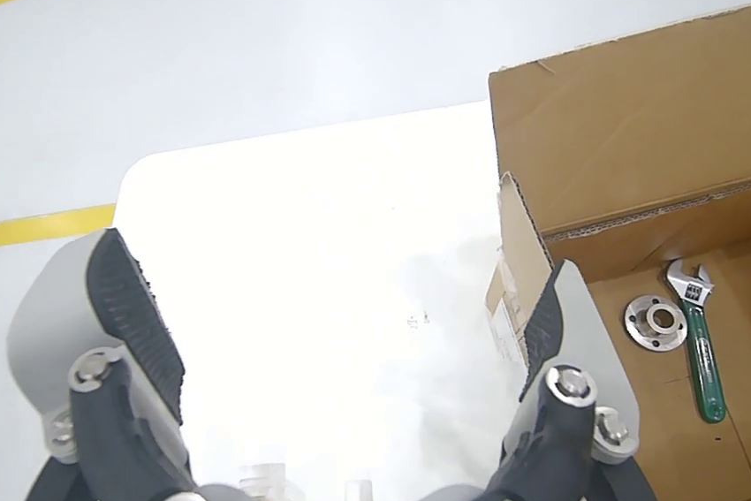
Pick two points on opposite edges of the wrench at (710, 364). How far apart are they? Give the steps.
True span ≈ 13.6 cm
Opposite edges: (687, 275), (724, 418)
Span in the image = √((724 - 687)² + (418 - 275)²) = 148 px
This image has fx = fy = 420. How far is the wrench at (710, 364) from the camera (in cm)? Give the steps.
Distance from the camera = focal length · true span / span in the image = 420 · 13.6 / 148 = 38.6 cm
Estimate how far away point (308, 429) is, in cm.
43.4
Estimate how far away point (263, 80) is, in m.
1.470
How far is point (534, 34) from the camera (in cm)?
135.9
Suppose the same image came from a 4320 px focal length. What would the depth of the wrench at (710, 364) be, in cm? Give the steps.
Distance from the camera = focal length · true span / span in the image = 4320 · 13.6 / 148 = 397.0 cm
